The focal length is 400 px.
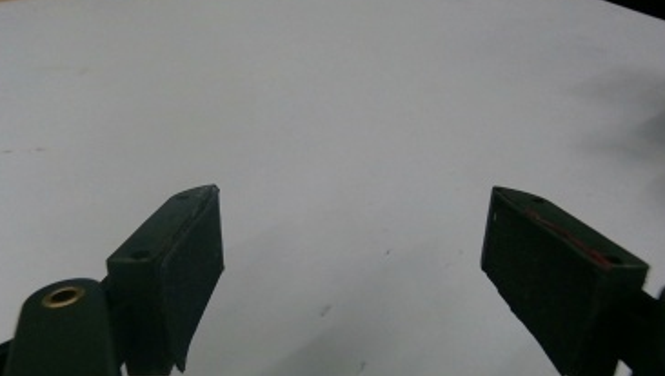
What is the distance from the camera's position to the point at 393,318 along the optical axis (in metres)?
0.140

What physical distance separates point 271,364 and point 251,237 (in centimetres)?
5.1

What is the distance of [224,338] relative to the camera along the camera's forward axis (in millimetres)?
128

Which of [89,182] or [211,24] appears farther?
[211,24]

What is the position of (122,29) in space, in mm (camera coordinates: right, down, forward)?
(-143, -108, 261)

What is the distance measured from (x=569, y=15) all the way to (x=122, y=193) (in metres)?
0.375

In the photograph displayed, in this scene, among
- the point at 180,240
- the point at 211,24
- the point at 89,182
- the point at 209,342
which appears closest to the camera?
the point at 180,240

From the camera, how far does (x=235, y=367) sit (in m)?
0.123

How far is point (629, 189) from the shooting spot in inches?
7.81

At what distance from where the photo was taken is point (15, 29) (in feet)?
0.817

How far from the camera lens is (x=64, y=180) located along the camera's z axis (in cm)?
16.7

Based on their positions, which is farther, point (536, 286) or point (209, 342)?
point (209, 342)

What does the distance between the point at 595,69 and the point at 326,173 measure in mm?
221

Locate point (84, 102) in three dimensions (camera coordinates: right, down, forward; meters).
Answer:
(-0.133, -0.046, 0.205)

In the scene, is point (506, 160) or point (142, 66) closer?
point (506, 160)

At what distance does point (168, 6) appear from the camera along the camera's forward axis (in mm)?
292

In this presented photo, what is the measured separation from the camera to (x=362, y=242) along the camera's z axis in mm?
161

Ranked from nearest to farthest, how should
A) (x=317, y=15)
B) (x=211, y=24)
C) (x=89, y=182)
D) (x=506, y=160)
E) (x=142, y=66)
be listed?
(x=89, y=182)
(x=506, y=160)
(x=142, y=66)
(x=211, y=24)
(x=317, y=15)

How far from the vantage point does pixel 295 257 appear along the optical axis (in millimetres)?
153

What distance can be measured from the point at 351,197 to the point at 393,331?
6.2 cm

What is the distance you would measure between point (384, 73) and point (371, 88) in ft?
0.067

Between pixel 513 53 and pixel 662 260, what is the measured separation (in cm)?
17.3

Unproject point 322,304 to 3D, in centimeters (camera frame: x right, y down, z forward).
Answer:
(-0.4, 4.2, 14.1)
